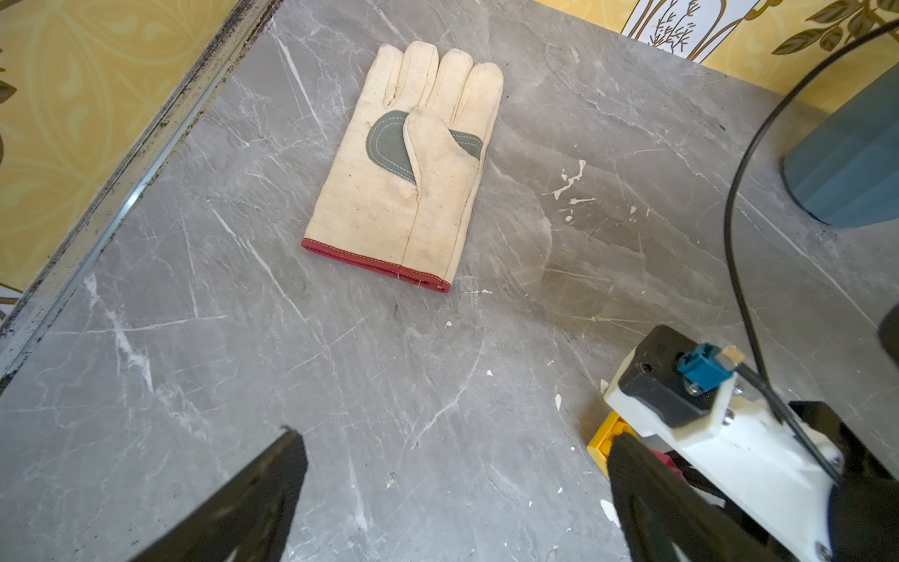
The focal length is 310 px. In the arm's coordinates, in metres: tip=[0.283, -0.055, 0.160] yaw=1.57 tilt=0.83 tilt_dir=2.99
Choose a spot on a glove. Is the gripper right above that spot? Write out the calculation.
Glove: at (391, 215)
Spot straight below the gripper: (419, 417)
Error right in the image ≈ -0.030 m
Error up in the image ≈ 0.153 m
Image right, in the arm's axes = (cos(yaw), sin(yaw)) = (cos(1.57), sin(1.57)) = (0.001, 1.000)
Image up, in the arm's axes = (-sin(yaw), cos(yaw)) = (-1.000, 0.001)
Move = error right × image right + error up × image up = -0.030 × (0.001, 1.000) + 0.153 × (-1.000, 0.001) = (-0.153, -0.030) m
New position = tip + move = (0.283, -0.055) + (-0.153, -0.030) = (0.130, -0.085) m
Length of the move = √((-0.153)² + (-0.030)²) = 0.156 m
Lined up (within 0.02 m)? 0.156 ≥ 0.02, so no
